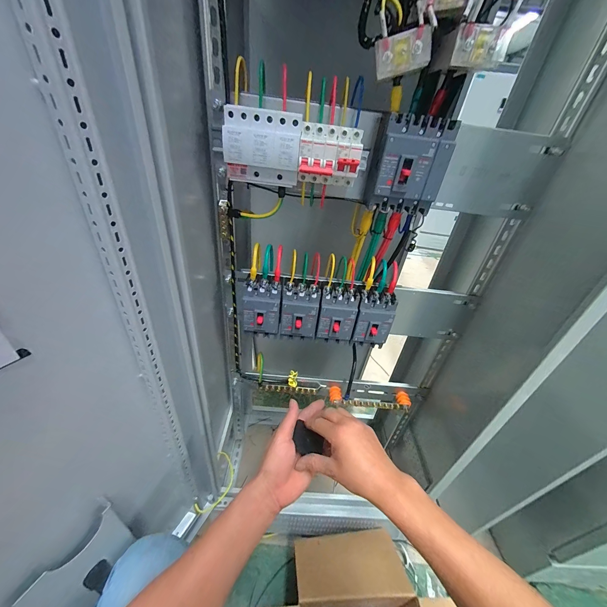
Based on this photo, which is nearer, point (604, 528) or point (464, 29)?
point (464, 29)

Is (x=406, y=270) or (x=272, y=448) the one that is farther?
(x=406, y=270)

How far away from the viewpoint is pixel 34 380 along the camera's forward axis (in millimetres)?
260

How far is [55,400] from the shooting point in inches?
11.49

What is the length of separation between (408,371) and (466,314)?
35.7 centimetres

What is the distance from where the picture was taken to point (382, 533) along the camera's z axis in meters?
0.688

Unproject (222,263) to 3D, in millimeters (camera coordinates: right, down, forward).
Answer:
(-169, -83, 546)

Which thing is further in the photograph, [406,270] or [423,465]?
[406,270]

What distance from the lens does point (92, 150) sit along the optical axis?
0.210 meters

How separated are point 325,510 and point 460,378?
51.0 cm

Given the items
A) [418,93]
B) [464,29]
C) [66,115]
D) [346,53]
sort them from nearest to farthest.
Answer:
[66,115]
[464,29]
[418,93]
[346,53]

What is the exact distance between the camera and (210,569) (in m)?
0.323

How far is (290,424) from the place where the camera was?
41.8cm

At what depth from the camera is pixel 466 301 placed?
23.16 inches

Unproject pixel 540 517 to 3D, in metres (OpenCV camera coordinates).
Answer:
(0.618, 0.557, 0.682)

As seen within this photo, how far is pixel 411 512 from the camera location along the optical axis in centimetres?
31.3

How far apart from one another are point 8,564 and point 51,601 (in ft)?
0.250

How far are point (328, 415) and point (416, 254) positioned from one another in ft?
8.473

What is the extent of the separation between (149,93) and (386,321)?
0.485 meters

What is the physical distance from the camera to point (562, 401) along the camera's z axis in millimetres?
561

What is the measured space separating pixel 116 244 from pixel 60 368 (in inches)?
5.92

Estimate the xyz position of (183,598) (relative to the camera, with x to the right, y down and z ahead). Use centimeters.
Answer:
(-14.1, 34.6, 30.7)

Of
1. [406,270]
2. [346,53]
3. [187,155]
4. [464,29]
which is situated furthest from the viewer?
[406,270]
